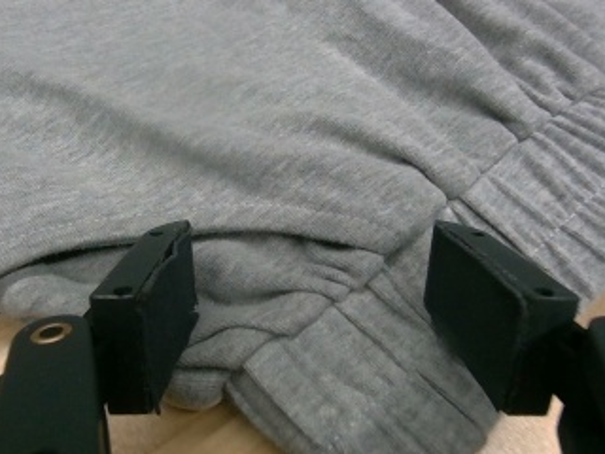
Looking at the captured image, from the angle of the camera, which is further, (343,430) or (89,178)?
(89,178)

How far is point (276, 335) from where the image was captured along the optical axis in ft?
0.297

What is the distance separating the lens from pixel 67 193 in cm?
10.3

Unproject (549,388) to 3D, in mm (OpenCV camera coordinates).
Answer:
(40, 26, 70)

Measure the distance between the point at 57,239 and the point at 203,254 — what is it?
0.035m

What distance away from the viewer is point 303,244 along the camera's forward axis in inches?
4.05

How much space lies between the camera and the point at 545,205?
12.2 cm

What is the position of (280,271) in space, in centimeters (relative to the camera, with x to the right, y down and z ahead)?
(-0.5, 1.1, 9.7)

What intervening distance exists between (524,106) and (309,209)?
3.58 inches

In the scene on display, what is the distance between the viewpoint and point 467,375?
91mm

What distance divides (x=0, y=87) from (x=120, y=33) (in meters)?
0.049

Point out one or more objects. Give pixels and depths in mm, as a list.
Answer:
- cloth [276,284]: 96 mm

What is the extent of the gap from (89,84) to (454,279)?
123 millimetres

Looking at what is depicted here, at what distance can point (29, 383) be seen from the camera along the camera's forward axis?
2.02 inches

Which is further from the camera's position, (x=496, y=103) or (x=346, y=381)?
(x=496, y=103)

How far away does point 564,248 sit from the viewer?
114mm

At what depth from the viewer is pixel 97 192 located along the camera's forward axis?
0.105 metres

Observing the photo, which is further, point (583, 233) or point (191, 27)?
point (191, 27)
